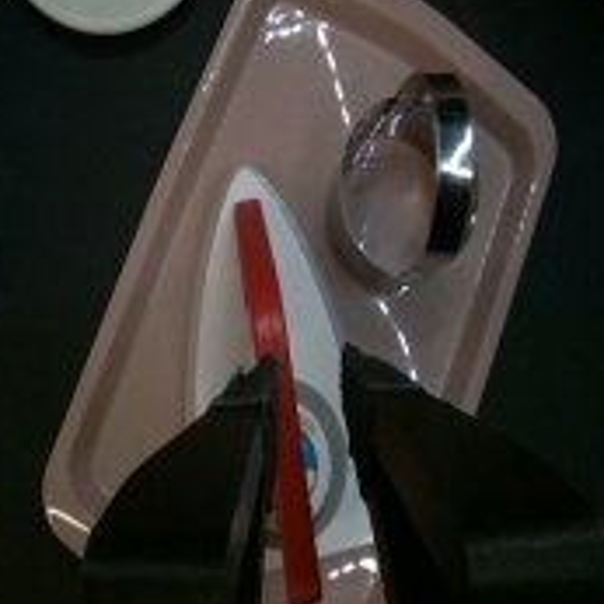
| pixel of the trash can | Trash can not visible. |
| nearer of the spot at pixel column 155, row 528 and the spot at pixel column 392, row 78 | The spot at pixel column 155, row 528. |
